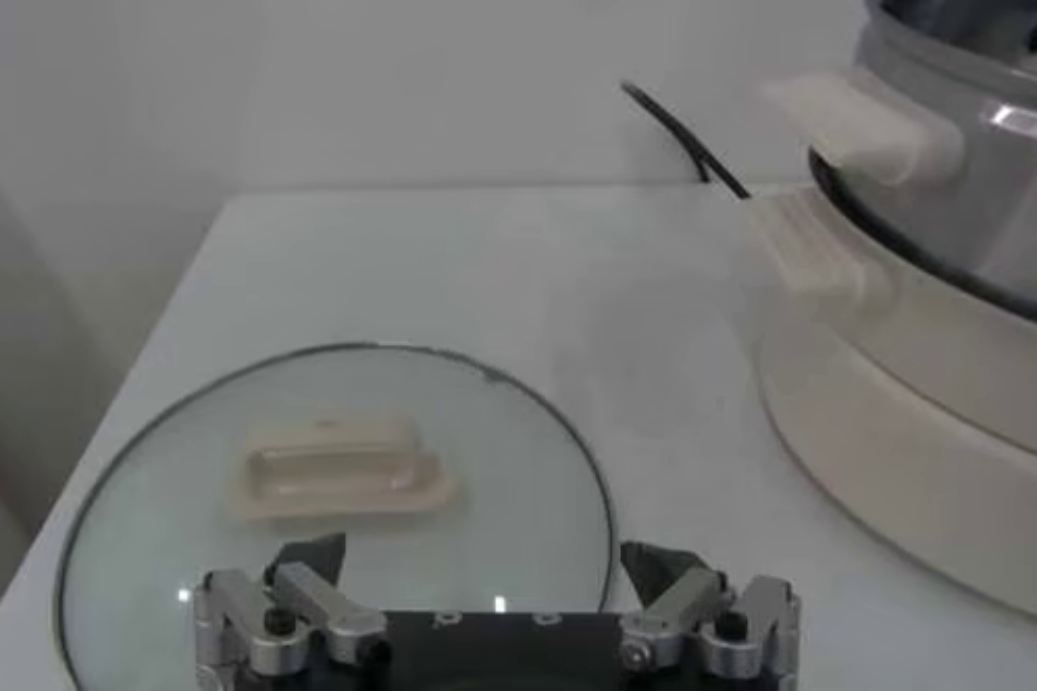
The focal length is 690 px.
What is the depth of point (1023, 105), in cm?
23.5
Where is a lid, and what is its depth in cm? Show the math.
Position in the image: (479, 535)
Edge pixels: (58, 636), (572, 428)
Size in the image = √((572 - 58)² + (636 - 428)²) = 554 px
Physical size ≈ 28.6 cm
Distance from the camera = focal length × physical size / size in the image = 690 × 28.6 / 554 = 35.6 cm
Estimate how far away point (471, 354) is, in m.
0.47
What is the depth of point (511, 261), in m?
0.55
